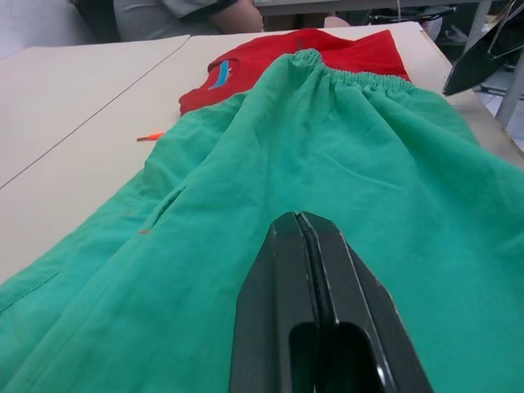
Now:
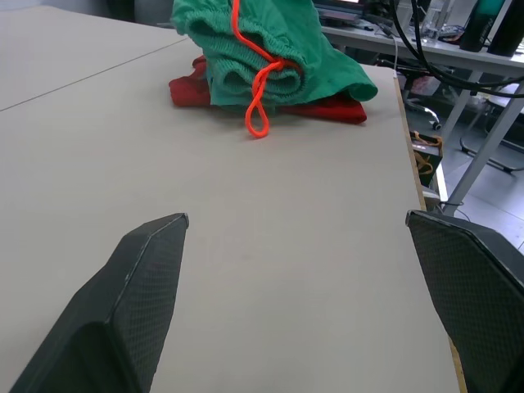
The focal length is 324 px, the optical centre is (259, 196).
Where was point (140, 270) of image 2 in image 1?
on the gripper
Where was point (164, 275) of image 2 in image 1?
on the gripper
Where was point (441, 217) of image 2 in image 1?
on the gripper
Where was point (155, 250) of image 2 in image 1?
on the gripper
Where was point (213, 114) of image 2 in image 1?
hidden
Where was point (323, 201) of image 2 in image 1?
hidden
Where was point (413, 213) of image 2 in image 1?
on the gripper
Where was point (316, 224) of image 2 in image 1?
hidden
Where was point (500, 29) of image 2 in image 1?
out of view
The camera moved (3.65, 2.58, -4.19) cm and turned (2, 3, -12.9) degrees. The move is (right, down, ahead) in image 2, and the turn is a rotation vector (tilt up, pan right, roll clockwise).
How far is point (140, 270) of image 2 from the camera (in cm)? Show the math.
Match in image 1: it moves with the camera, so can't triangulate
Depth ≈ 6.6 cm
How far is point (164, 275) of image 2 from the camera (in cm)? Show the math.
Match in image 1: it moves with the camera, so can't triangulate
Depth ≈ 7.9 cm
